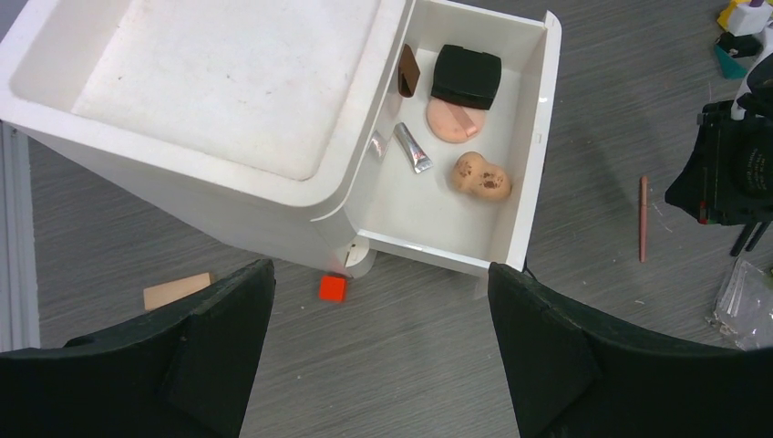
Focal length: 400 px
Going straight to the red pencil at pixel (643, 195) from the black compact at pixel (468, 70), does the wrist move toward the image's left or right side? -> right
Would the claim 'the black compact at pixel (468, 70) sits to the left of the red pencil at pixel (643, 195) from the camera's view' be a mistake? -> no
